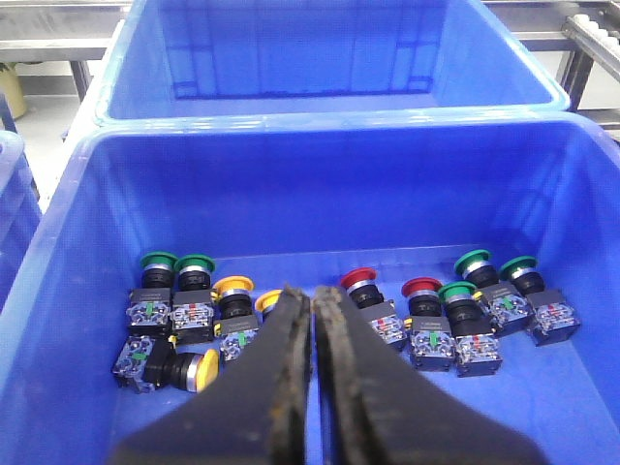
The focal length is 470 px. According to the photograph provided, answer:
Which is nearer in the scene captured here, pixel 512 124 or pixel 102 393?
pixel 102 393

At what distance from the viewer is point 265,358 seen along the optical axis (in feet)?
0.262

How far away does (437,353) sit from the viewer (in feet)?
1.311

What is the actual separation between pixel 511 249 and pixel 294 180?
251 mm

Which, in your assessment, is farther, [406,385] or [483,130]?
[483,130]

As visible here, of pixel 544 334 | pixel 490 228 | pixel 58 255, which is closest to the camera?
pixel 58 255

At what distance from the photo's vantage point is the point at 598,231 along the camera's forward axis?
393 mm

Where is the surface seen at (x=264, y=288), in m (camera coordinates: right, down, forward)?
(-0.045, 0.076, 0.468)

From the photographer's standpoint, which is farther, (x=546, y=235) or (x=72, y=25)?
(x=72, y=25)

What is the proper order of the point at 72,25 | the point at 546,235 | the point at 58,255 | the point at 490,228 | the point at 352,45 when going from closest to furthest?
the point at 58,255 < the point at 546,235 < the point at 490,228 < the point at 352,45 < the point at 72,25

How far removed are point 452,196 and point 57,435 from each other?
0.369 m

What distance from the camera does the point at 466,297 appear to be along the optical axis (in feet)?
1.419

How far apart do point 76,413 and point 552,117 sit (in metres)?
0.432

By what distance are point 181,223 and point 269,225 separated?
83 millimetres

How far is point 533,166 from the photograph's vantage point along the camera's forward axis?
445mm

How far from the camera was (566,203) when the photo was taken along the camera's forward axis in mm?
432

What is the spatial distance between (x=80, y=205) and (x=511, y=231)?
0.410 m

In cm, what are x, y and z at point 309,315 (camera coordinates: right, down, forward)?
(0.0, 2.4, 10.8)

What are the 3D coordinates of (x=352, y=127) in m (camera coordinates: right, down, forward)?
(0.035, -0.070, 0.397)

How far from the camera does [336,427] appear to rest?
0.077m

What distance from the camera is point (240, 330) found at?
0.405m

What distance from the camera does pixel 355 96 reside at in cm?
73.4

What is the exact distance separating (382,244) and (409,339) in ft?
0.369
